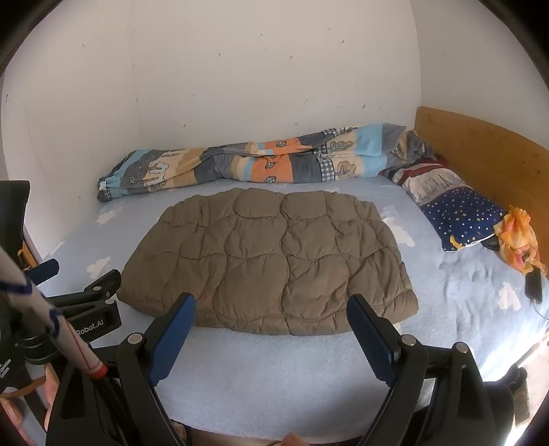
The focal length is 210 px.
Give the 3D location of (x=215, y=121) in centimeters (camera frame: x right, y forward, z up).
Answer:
(-35.3, 116.9, 73.8)

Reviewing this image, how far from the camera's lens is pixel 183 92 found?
104.3 cm

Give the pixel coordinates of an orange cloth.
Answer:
(518, 237)

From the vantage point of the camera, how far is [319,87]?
100.3 centimetres

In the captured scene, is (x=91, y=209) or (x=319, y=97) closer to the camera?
(x=91, y=209)

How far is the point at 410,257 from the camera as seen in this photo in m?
0.425

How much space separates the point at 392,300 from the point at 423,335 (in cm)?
12.0

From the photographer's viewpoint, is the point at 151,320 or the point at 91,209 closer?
the point at 151,320

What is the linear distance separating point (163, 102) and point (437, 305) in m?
1.672

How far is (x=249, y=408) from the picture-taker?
211 millimetres

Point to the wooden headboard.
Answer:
(480,154)

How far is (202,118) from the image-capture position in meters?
1.157

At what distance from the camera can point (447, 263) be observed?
1.294 ft

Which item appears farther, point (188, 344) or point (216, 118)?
point (216, 118)

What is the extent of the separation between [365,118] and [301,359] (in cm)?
135.2

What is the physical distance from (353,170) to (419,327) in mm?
691

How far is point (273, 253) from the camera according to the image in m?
0.329

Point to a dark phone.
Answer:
(534, 286)

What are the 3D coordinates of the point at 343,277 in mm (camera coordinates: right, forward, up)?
(107, 295, -60)

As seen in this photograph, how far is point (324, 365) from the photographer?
25.5 cm
